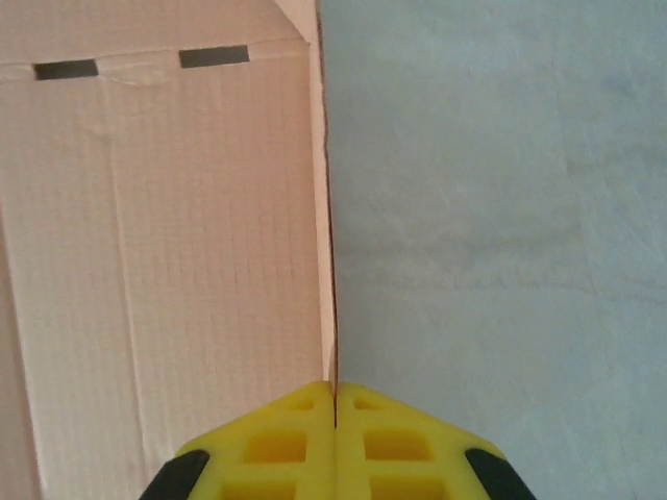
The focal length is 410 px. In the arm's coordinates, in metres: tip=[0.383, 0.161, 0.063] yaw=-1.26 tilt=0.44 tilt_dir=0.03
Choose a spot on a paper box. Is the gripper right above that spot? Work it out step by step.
Paper box: at (167, 260)
Going straight down, the gripper lands at: (319, 358)
Error right in the image ≈ -0.047 m
Error up in the image ≈ 0.032 m
Image right, in the arm's axes = (cos(yaw), sin(yaw)) = (cos(-1.26), sin(-1.26)) = (0.306, -0.952)
Image up, in the arm's axes = (-sin(yaw), cos(yaw)) = (0.952, 0.306)
Move = error right · image right + error up · image up = -0.047 · (0.306, -0.952) + 0.032 · (0.952, 0.306) = (0.016, 0.055) m
New position = tip + move = (0.383, 0.161) + (0.016, 0.055) = (0.399, 0.216) m
Distance to move = √(0.016² + 0.055²) = 0.057 m
Lined up (within 0.02 m)? 0.057 ≥ 0.02, so no
